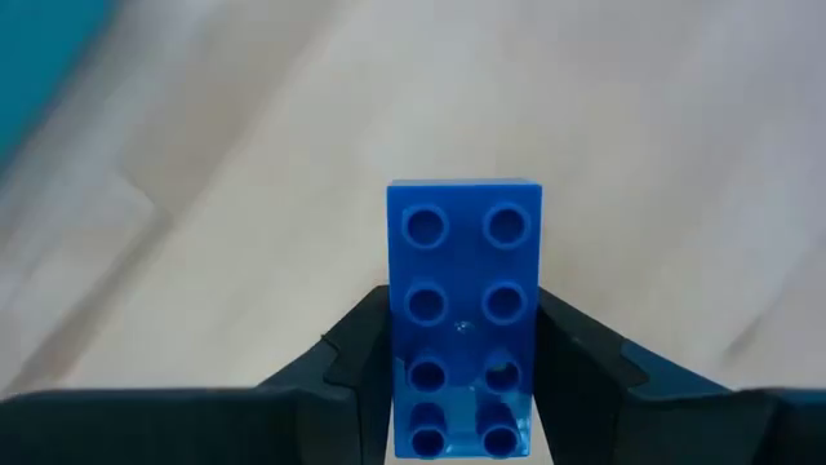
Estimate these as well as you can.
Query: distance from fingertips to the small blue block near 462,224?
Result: ~3.4 centimetres
